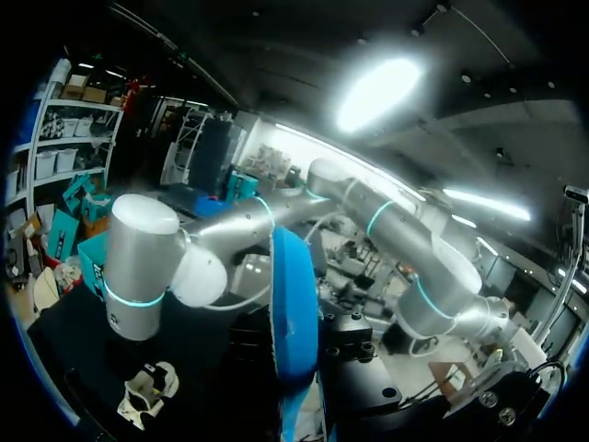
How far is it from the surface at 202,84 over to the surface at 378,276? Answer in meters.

~5.93m

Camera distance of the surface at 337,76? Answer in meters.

~2.53m

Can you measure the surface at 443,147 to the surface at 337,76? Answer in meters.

~2.51m

